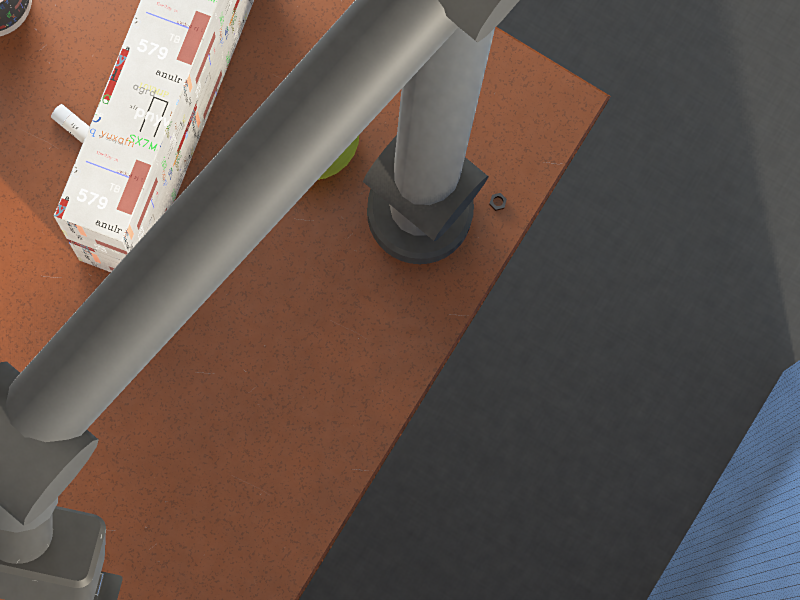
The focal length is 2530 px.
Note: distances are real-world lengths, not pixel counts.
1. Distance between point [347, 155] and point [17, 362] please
0.32 m
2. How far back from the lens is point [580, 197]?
2.78 m
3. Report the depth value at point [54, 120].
2.11 m
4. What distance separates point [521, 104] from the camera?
2.12 m
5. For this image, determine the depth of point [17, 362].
2.07 m
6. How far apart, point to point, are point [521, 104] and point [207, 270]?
0.75 m
